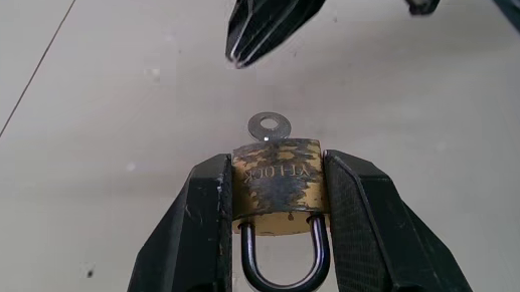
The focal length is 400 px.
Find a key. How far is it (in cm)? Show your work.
Pixel: (269, 126)
Edge pixels: (247, 128), (289, 122)
Apparent span = √((289 - 247)² + (128 - 122)²) = 42 px
Actual span ≈ 1.3 cm
Depth = focal length · actual span / apparent span = 400 · 1.3 / 42 = 12.4 cm
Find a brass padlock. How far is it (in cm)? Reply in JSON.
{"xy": [279, 185], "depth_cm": 9.2}
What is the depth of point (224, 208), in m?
0.076
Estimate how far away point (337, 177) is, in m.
0.088
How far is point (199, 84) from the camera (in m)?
0.290
